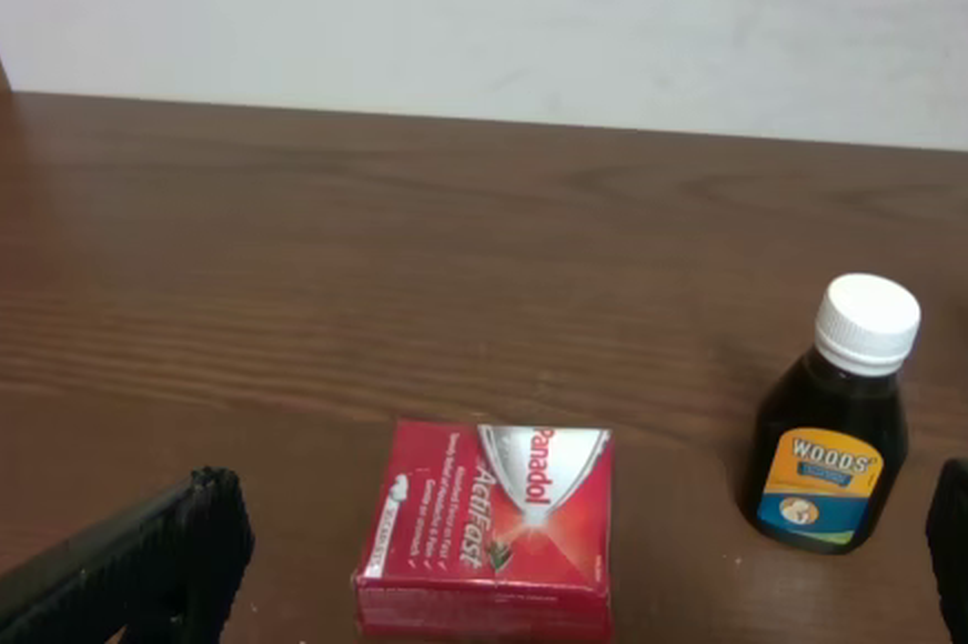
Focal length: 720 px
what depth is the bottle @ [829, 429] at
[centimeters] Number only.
24.6
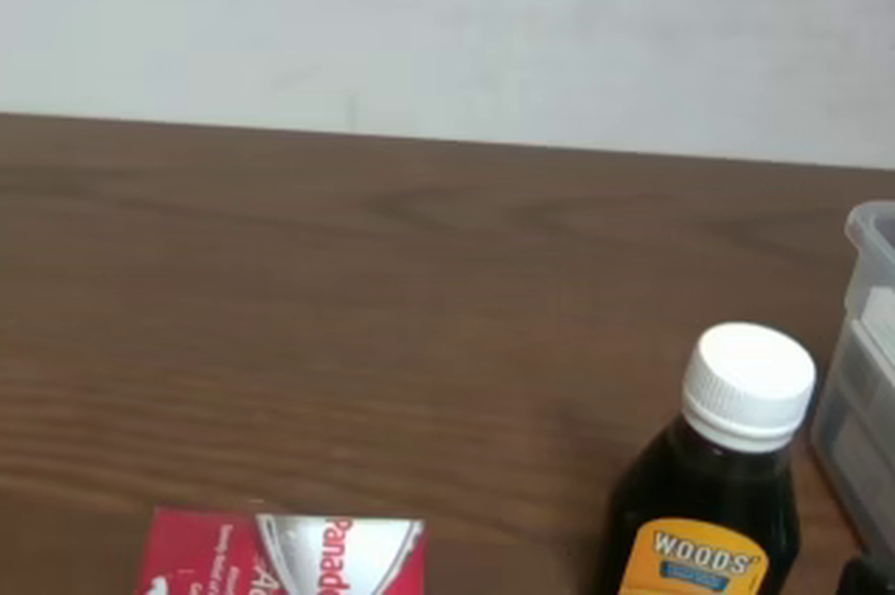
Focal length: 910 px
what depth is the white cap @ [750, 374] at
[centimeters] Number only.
22.9
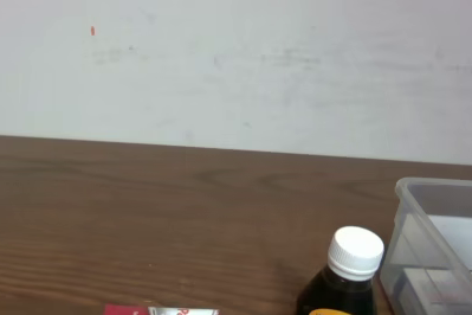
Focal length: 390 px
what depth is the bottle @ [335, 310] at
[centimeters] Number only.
24.7
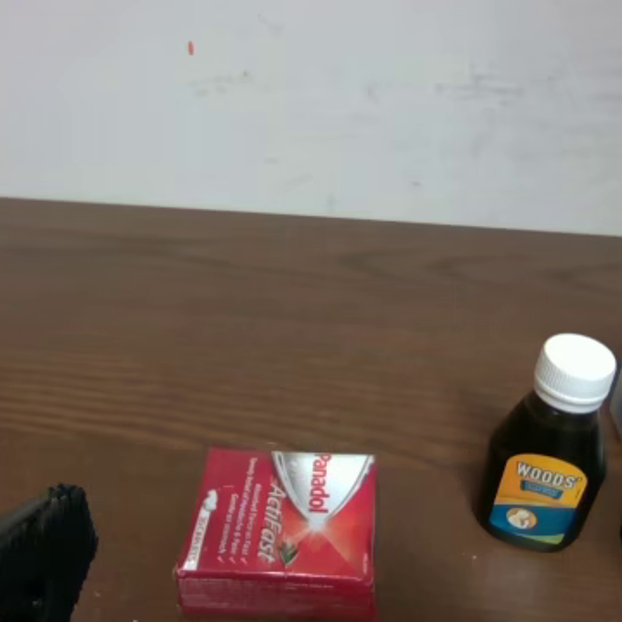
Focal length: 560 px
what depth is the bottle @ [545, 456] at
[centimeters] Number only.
24.6
